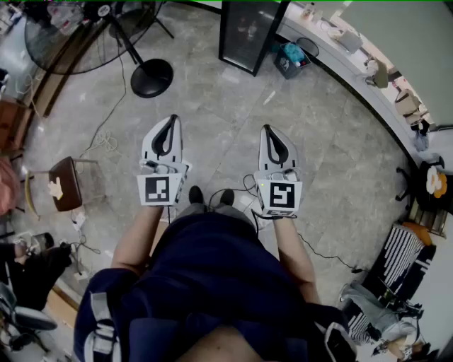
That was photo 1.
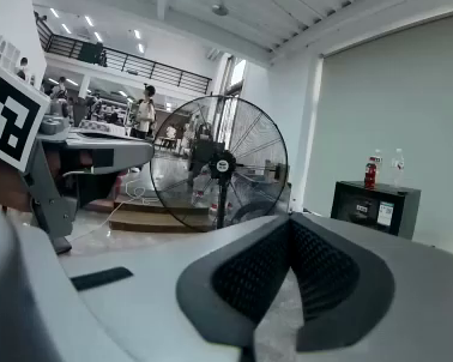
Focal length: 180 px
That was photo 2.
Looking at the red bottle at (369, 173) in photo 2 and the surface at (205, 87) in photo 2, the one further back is the surface at (205, 87) in photo 2.
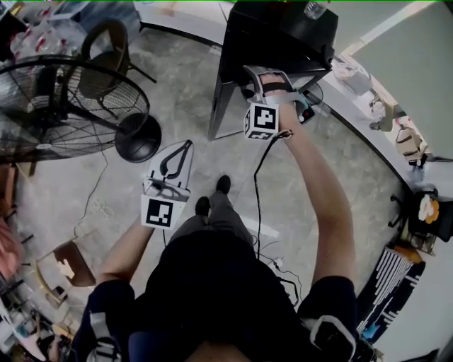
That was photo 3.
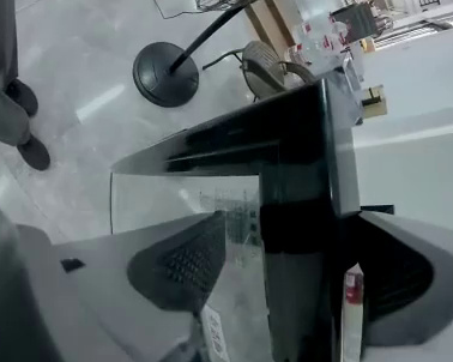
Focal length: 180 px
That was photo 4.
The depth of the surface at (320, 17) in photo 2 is 1.44 meters.
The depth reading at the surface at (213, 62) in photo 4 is 1.07 meters.
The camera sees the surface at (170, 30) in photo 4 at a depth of 0.99 meters.
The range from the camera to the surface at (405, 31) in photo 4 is 2.20 meters.
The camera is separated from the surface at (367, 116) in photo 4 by 1.10 meters.
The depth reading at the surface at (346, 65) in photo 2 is 1.49 meters.
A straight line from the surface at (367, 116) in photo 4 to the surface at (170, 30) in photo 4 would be 1.63 meters long.
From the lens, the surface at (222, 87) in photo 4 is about 1.26 meters away.
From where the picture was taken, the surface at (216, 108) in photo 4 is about 1.24 meters away.
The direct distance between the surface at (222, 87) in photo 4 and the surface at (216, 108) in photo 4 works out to 0.19 meters.
